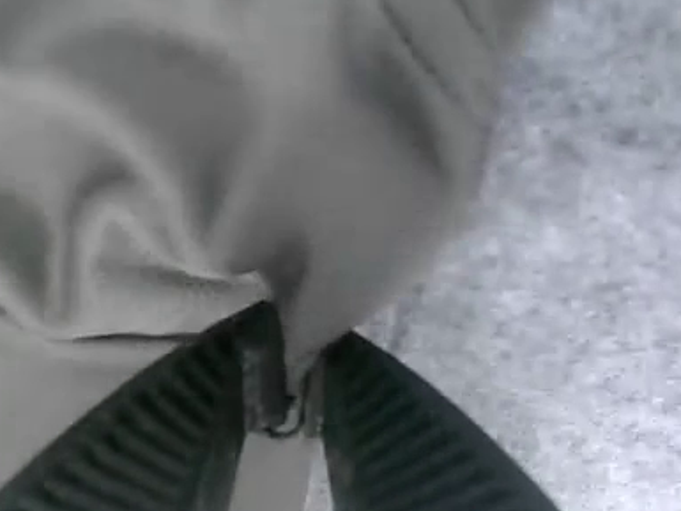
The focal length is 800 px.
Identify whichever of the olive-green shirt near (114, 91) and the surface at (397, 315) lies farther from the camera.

The surface at (397, 315)

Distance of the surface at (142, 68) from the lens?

11.9 cm

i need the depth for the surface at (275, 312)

13.3 cm

